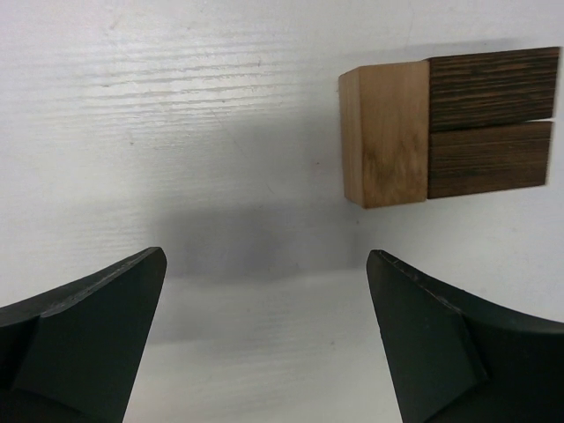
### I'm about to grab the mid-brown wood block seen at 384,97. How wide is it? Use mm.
37 millimeters

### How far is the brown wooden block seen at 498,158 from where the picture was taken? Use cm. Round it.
15 centimeters

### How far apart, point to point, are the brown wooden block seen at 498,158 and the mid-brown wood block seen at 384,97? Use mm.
60 millimeters

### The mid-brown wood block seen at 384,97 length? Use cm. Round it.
6 centimeters

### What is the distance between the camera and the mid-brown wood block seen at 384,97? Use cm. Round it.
14 centimeters

